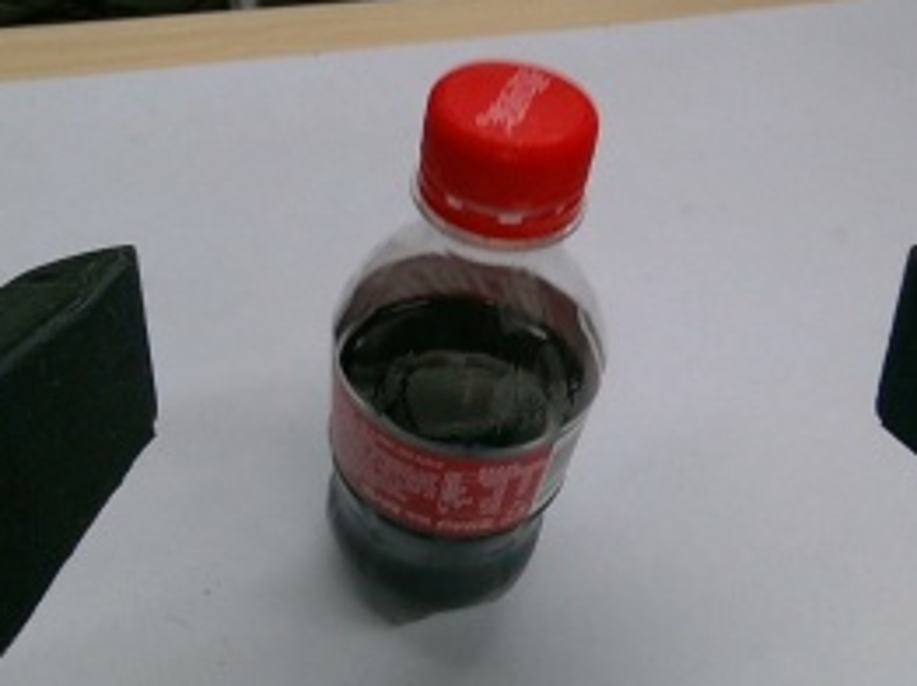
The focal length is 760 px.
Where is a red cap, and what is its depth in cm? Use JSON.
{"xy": [509, 117], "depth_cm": 14.6}
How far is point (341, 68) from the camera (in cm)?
43.2
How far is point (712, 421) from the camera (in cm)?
28.6
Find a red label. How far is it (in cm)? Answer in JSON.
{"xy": [446, 495], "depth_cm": 16.6}
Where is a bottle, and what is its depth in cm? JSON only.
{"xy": [467, 355], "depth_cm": 16.1}
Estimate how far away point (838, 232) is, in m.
0.379
